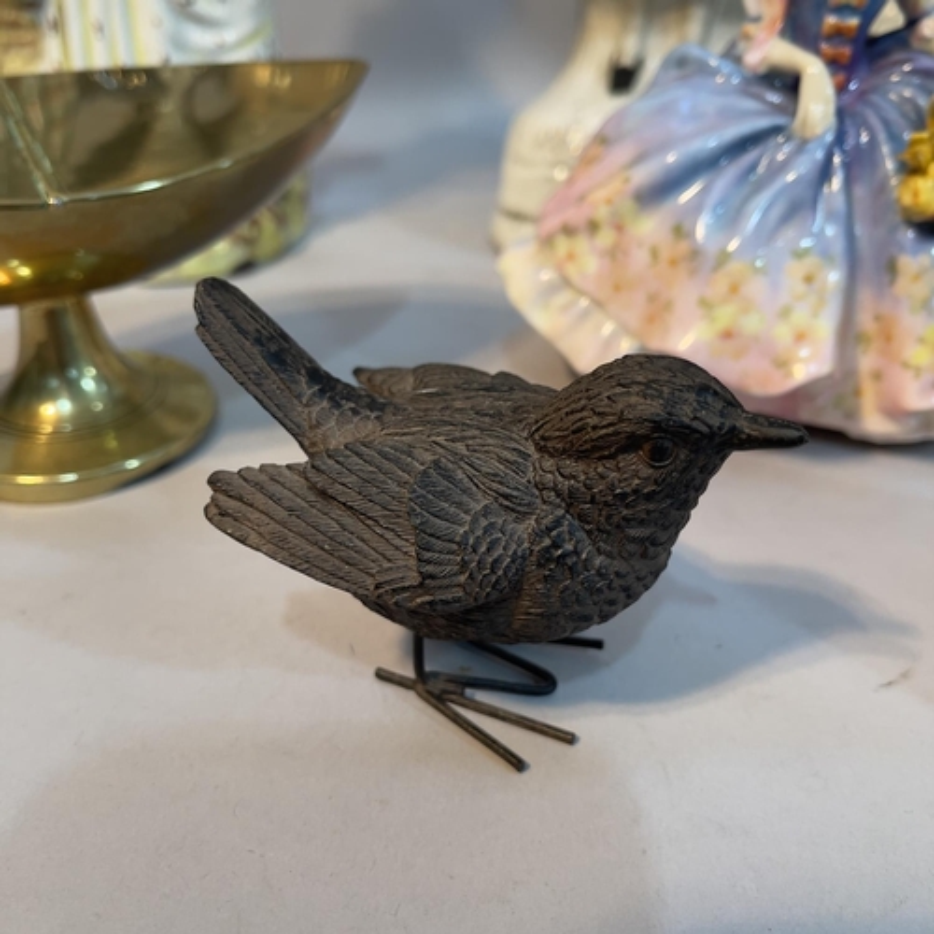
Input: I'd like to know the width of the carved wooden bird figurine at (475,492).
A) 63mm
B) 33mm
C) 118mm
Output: A
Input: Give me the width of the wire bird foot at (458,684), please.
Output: 20mm.
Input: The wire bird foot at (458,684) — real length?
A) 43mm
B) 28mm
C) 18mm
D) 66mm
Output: A
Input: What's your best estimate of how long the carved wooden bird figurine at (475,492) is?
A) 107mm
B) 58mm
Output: A
